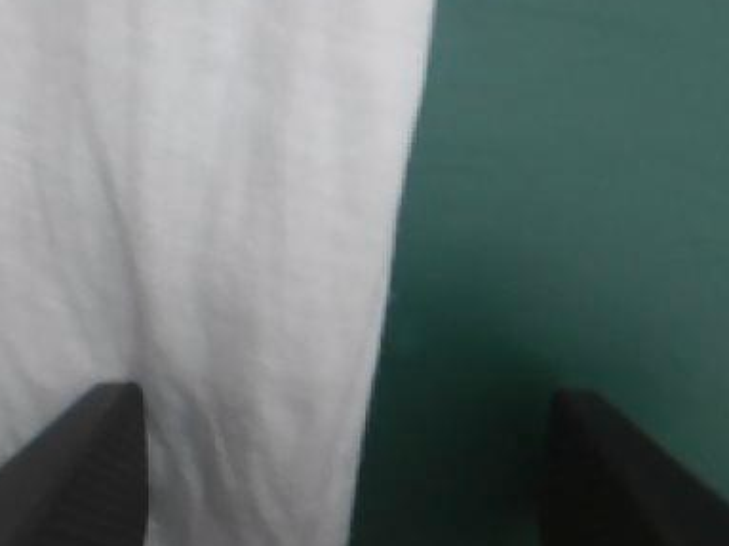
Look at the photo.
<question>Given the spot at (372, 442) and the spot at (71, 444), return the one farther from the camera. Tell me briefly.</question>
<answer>The spot at (372, 442) lies farther out.</answer>
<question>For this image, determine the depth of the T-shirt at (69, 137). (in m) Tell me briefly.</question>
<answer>0.114 m from the camera.</answer>
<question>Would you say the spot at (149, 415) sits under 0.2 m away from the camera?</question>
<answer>Yes.</answer>
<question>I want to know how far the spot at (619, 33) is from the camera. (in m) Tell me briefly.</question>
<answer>I'd estimate 0.122 m.</answer>
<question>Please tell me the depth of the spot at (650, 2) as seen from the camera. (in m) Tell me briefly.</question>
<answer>The spot at (650, 2) sits about 0.122 m away.</answer>
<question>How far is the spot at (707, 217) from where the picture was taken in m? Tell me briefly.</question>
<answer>0.127 m from the camera.</answer>
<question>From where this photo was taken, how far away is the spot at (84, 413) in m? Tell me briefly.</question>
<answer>About 0.107 m.</answer>
